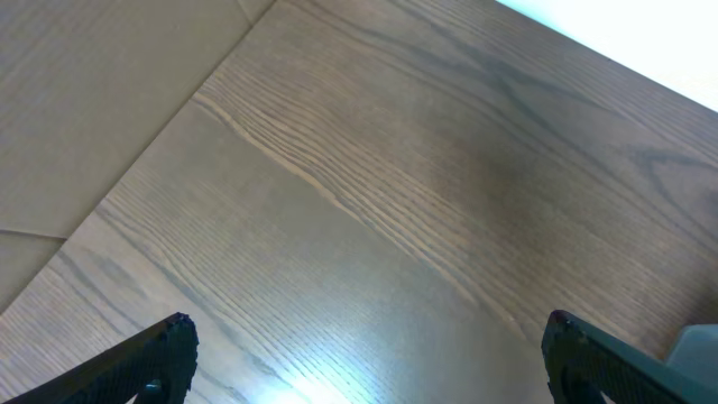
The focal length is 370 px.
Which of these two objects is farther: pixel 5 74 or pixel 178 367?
pixel 5 74

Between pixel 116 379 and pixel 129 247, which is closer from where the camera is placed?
pixel 116 379

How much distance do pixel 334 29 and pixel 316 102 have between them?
0.11 m

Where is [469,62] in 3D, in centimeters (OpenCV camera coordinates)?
(14.0, -18.4, 47.4)

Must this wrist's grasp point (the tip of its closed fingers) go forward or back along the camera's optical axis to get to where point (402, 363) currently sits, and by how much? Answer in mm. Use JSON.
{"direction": "forward", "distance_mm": 299}

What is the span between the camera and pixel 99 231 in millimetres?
463

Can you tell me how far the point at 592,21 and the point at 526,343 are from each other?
38.6cm

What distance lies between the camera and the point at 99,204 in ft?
1.55

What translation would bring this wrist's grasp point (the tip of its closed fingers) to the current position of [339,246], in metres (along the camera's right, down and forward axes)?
(-0.026, 0.017, 0.336)

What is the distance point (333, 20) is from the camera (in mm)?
508

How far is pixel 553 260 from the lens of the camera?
40.6 centimetres

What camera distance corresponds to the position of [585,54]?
462 mm

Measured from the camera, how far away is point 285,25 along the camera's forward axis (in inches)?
20.23

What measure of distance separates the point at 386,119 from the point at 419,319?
0.24 m

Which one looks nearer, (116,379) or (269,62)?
(116,379)

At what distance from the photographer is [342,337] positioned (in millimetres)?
406

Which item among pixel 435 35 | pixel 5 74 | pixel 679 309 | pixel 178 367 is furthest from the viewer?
pixel 435 35

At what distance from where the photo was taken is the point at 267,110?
483 millimetres

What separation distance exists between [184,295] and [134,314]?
0.07 metres

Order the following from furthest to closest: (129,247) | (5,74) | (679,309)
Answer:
(129,247), (679,309), (5,74)

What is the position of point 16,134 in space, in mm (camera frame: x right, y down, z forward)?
(-339, -68, 354)

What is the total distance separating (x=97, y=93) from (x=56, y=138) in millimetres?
64

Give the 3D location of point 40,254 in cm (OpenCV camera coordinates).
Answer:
(-40.3, 6.4, 45.2)

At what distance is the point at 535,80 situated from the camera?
0.46 metres

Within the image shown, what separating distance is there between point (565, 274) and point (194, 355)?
0.41 m

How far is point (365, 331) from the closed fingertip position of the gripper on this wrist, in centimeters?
32.9

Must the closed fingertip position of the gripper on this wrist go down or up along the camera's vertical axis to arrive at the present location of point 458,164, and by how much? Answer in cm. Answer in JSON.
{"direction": "up", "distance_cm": 8.0}
